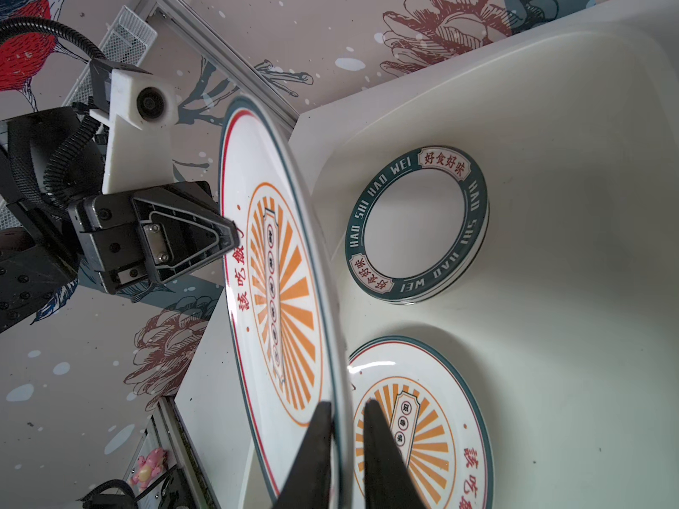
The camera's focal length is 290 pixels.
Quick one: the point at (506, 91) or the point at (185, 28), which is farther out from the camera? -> The point at (185, 28)
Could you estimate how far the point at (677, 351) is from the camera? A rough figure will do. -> Roughly 18 cm
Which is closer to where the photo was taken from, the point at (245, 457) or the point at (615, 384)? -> The point at (615, 384)
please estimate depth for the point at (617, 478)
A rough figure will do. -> Roughly 18 cm
